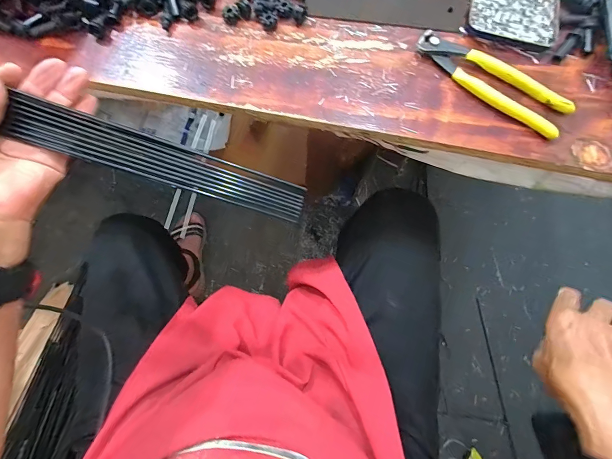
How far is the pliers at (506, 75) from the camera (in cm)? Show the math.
Edge pixels: (416, 44), (558, 129)
Real size parallel to the image plane ~ 17.3 cm
Apparent size = sqrt((558 - 416)**2 + (129 - 44)**2) = 165 px
Focal length ~ 350 px
Distance = focal length * real size / apparent size = 350 * 17.3 / 165 = 36.7 cm
